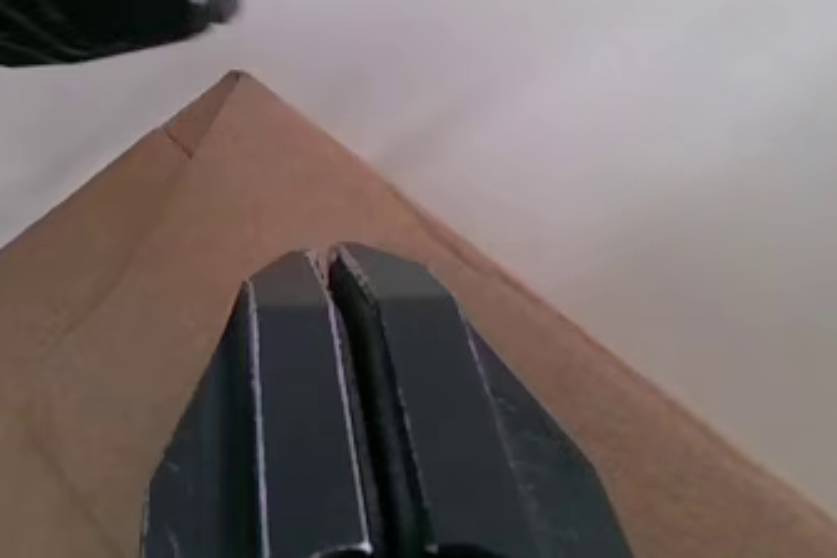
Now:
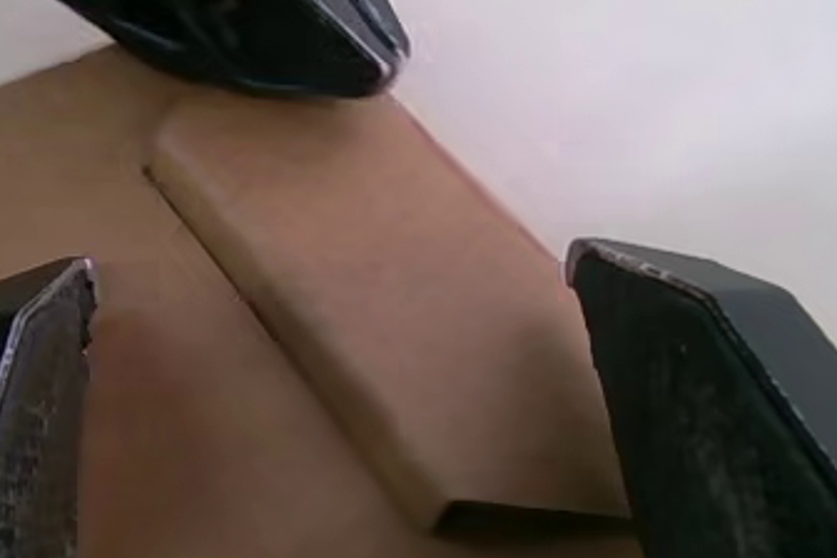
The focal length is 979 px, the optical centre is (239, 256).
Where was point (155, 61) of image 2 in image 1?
moved
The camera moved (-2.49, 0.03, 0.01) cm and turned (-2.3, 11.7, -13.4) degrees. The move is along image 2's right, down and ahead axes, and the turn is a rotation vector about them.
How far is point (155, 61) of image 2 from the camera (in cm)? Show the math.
Match in image 1: it moved, so can't triangulate
Depth by eye ~ 12.8 cm
